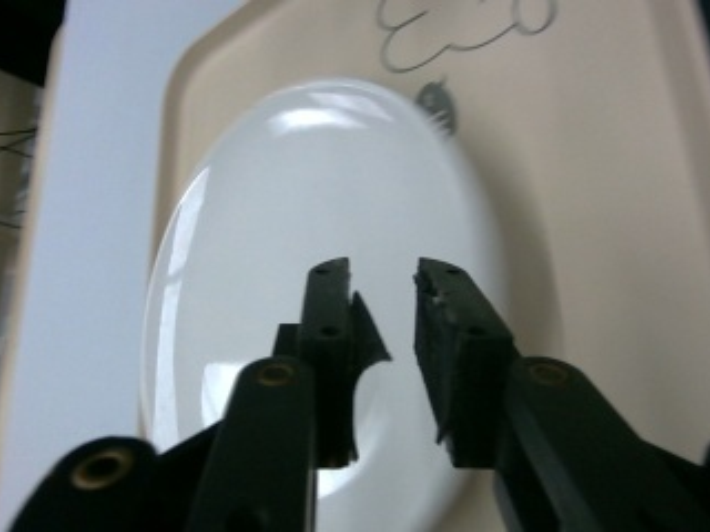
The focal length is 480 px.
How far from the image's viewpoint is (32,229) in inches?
18.42

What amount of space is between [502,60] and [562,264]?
8.1 cm

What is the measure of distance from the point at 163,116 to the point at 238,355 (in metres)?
0.168

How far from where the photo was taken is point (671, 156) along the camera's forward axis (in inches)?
5.47

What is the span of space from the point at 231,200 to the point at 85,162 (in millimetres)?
219

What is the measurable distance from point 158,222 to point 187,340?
7.6cm

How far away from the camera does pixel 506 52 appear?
0.179m

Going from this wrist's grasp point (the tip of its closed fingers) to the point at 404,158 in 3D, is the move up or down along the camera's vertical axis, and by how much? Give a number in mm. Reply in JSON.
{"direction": "up", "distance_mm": 51}

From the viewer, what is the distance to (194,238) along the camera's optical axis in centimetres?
27.4

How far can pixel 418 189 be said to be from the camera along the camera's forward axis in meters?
0.190

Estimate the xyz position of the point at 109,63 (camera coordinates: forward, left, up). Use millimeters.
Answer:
(414, 215, 178)

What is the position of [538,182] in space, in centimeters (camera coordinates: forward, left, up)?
(16.1, -6.1, 2.8)

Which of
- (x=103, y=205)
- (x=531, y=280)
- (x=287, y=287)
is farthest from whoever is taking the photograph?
(x=103, y=205)

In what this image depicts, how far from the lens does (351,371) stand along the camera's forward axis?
7.8cm

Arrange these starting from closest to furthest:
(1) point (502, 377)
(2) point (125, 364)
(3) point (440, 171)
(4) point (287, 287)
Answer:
(1) point (502, 377) < (3) point (440, 171) < (4) point (287, 287) < (2) point (125, 364)

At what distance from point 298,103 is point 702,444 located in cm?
20.7

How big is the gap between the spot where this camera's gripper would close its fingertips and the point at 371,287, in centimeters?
8.0

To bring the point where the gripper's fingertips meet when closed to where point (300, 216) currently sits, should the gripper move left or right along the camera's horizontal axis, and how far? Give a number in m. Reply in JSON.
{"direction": "left", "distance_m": 0.033}

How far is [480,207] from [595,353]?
2.41 inches

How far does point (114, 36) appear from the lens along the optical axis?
0.423m

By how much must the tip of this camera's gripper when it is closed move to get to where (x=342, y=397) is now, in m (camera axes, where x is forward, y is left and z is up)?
(-0.038, 0.009, -0.013)

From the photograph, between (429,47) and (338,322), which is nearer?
(338,322)

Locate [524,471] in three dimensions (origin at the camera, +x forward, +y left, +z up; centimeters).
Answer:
(6.8, -2.4, -2.9)

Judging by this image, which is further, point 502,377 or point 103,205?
point 103,205

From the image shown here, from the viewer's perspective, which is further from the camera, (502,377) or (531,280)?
(531,280)

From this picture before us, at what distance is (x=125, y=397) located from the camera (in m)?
0.288

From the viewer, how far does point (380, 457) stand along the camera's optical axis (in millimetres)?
175
